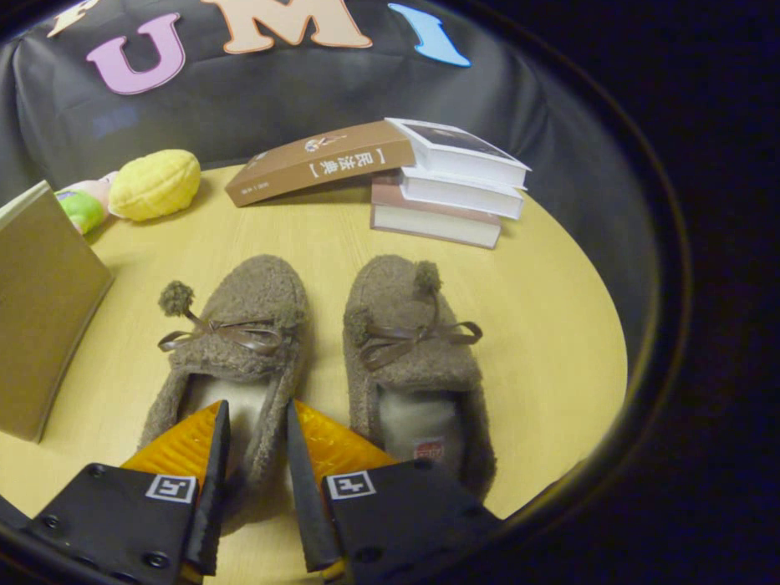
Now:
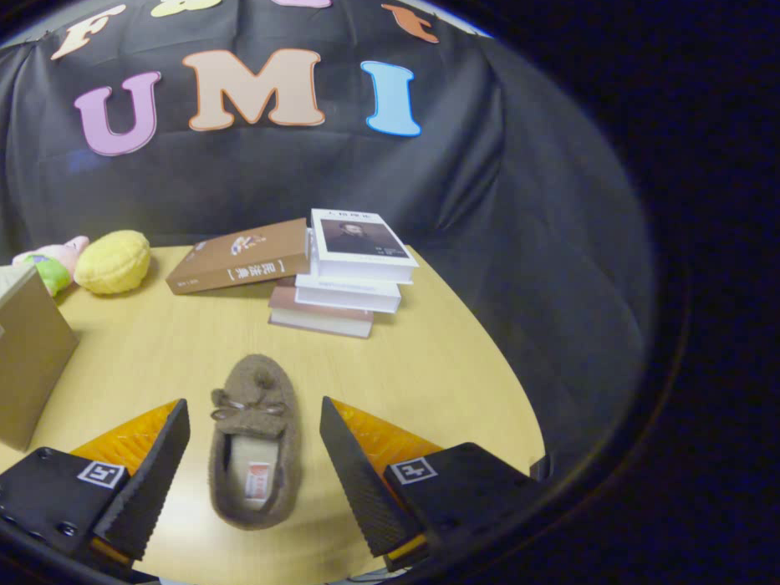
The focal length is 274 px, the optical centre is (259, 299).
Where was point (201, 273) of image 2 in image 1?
[273, 173]
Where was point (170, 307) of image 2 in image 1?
[234, 223]
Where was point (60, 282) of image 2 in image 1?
[92, 216]
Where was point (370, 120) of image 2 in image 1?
[419, 48]
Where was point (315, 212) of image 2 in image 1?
[391, 120]
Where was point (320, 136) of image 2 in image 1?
[371, 58]
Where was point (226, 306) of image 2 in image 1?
[310, 215]
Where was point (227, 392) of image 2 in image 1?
[372, 314]
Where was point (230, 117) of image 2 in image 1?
[269, 40]
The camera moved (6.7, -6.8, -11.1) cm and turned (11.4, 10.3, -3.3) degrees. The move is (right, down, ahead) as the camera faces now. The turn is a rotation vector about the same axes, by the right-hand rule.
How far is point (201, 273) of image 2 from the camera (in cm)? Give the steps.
Same point in image 1: (273, 173)
Lens distortion: too large to triangulate
Estimated depth ≈ 47.9 cm
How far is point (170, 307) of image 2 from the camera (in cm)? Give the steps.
Same point in image 1: (234, 223)
Lens distortion: too large to triangulate
Estimated depth ≈ 48.7 cm
